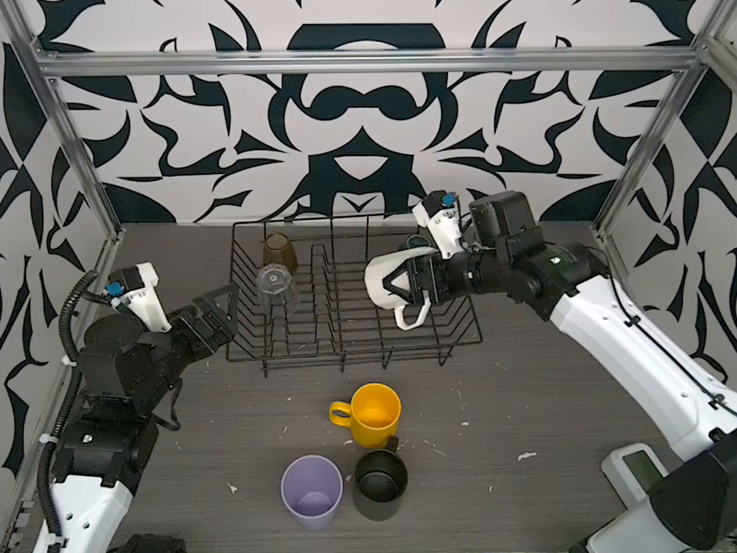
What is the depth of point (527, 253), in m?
0.599
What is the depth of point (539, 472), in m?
0.877
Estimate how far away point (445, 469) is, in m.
0.885
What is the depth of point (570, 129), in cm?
108.9
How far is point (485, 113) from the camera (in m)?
1.062
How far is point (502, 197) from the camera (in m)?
0.586
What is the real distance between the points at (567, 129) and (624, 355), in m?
0.742
